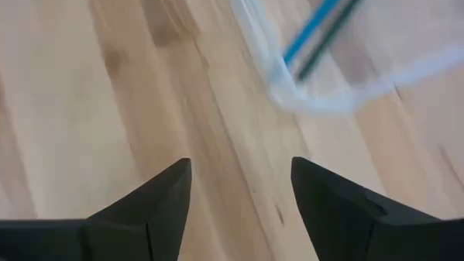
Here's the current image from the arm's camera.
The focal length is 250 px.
### How much more must the gripper move forward for its fingers to be level with the blue pencil near column 318, row 20? Tell me briefly.
11.8 cm along the approach axis.

### How much more must the gripper move forward for its fingers to be level with the dark pencil near column 336, row 29? Tell me briefly.
11.9 cm along the approach axis.

### How far do I shift left or right to line up with the dark pencil near column 336, row 29? Answer in a sentence.
That's 8.5 cm right.

### Should the jaws be shifted right to match up with the blue pencil near column 318, row 20?
Yep

### What vertical correction in the tool frame aligns the tool tip with the blue pencil near column 318, row 20? Tell me briefly.
6.3 cm up in the wrist view.

### Wrist camera view: which way, up or down, to aim the gripper at the dark pencil near column 336, row 29? Answer in a sentence.
That's a move up.

